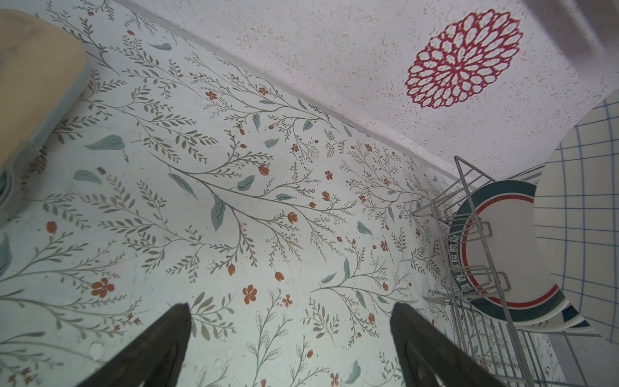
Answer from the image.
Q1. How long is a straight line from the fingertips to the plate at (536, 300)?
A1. Approx. 14.6 in

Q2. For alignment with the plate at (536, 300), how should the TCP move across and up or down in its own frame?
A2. Right by 12.3 in, down by 6.1 in

